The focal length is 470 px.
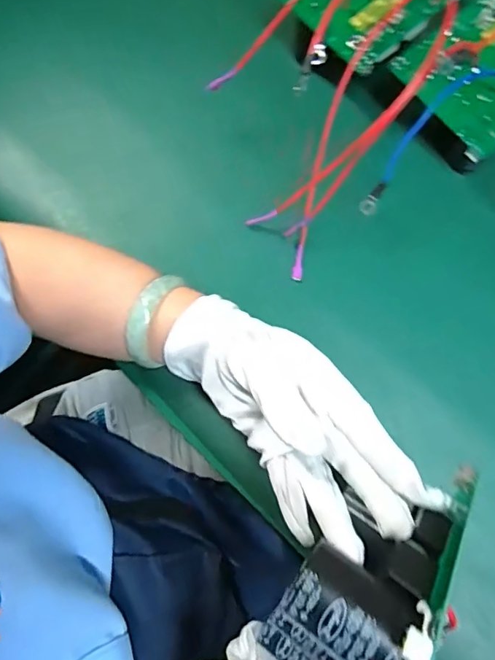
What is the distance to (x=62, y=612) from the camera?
11.66 inches

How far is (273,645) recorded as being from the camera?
299 mm

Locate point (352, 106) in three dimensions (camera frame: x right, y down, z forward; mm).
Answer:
(97, -207, 411)

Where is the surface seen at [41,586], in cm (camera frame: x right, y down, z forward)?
(-11.5, 14.3, 28.9)

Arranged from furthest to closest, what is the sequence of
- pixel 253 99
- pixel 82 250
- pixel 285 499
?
pixel 253 99, pixel 82 250, pixel 285 499

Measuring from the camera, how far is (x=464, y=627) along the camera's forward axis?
0.347 metres

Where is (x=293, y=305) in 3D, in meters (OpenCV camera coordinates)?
(0.042, -0.024, 0.418)

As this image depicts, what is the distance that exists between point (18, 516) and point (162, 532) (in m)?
0.177

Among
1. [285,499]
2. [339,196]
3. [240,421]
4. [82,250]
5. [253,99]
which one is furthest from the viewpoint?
[253,99]

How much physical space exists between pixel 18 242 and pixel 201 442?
20.3 cm

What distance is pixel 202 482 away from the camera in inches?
18.77

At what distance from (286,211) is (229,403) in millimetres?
168

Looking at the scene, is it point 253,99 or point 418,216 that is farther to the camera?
point 253,99

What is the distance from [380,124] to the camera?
1.071 ft

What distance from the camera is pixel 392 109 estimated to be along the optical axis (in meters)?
0.319

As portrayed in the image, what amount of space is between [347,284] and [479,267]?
0.389 feet

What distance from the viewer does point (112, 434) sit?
47.2cm

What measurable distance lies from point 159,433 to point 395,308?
0.832 ft

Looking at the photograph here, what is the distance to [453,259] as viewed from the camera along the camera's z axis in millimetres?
408

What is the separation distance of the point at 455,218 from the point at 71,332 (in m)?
0.333

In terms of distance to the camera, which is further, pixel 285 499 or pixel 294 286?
pixel 294 286

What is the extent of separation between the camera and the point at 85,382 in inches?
21.07

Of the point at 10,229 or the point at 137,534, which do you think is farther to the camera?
the point at 137,534
